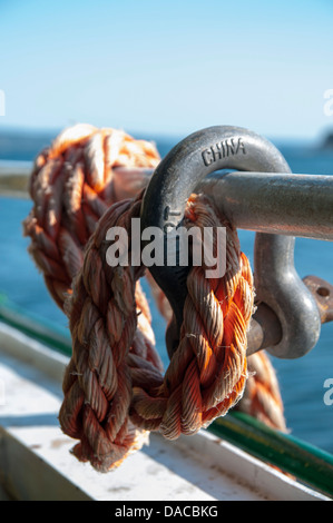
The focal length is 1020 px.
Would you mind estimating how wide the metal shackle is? About 13.3 cm
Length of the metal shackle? About 18.8 cm
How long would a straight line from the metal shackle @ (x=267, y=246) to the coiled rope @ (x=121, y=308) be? About 13.2 cm
